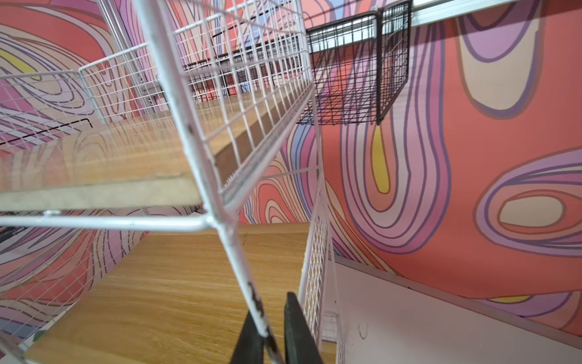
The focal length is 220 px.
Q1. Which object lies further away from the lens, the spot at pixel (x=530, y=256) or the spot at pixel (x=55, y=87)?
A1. the spot at pixel (x=55, y=87)

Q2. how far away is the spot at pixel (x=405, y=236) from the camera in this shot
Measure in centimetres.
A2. approximately 46.9 cm

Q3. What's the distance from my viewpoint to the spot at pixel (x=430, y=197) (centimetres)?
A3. approximately 41.4 cm

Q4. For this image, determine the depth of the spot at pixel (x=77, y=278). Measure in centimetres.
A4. approximately 62.7 cm

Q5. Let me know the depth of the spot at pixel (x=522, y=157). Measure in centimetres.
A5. approximately 32.9 cm

